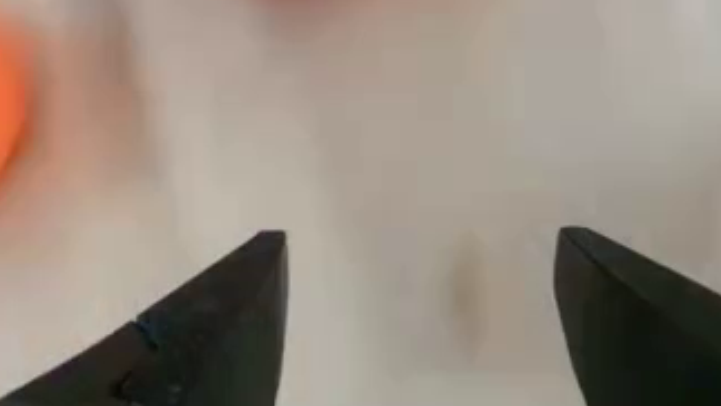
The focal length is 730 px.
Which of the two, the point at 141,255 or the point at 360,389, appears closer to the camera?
the point at 360,389

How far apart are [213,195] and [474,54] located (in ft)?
0.272

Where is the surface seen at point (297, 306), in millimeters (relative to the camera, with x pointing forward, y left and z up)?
(197, 17, -27)

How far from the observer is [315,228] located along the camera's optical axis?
0.638ft

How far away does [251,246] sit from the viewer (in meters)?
0.101

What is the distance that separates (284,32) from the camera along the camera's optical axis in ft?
0.646

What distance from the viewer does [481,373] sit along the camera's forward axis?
17.9cm

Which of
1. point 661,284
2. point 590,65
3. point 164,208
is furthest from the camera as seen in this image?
point 164,208

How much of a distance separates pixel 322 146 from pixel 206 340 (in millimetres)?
125

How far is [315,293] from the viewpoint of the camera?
0.195 m

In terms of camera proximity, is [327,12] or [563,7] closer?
[563,7]

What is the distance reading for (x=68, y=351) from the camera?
0.746ft

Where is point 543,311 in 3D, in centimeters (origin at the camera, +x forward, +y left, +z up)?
(17.3, -4.2, -2.5)

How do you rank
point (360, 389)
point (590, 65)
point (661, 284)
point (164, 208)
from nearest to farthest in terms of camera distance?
point (661, 284)
point (590, 65)
point (360, 389)
point (164, 208)

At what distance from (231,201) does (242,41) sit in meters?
0.045

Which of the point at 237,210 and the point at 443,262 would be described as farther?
the point at 237,210

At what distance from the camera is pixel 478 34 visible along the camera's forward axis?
0.177 meters

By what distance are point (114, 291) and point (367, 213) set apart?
8.5 cm

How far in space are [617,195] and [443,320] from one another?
51mm

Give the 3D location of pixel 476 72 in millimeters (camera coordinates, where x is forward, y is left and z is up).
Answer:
(177, -28, 32)

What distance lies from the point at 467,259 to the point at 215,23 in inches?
3.83

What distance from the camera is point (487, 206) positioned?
177 mm

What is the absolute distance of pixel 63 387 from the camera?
6.3 centimetres
